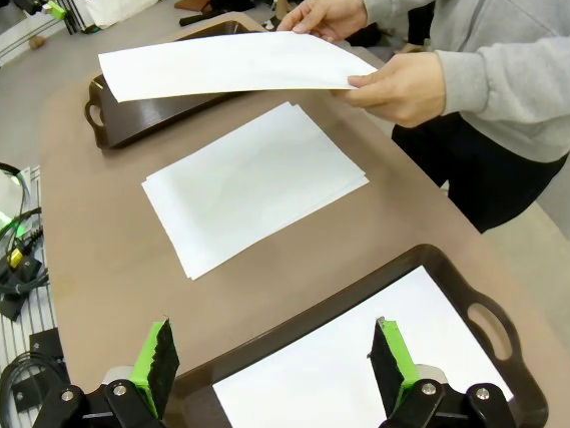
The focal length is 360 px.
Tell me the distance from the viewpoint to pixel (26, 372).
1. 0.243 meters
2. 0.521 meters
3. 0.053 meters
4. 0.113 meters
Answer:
2. 0.521 meters
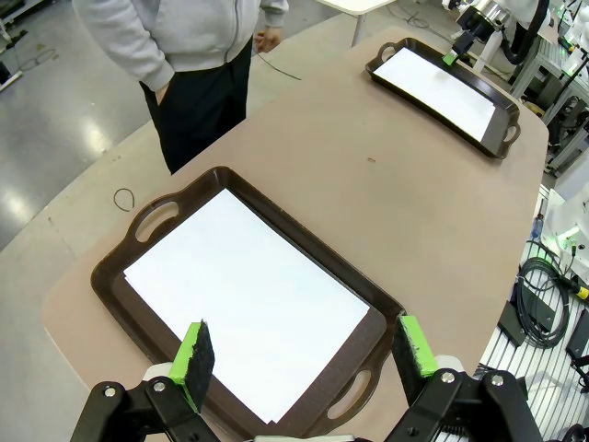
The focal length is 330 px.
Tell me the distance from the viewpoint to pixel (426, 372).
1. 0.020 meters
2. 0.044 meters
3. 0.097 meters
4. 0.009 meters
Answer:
3. 0.097 meters
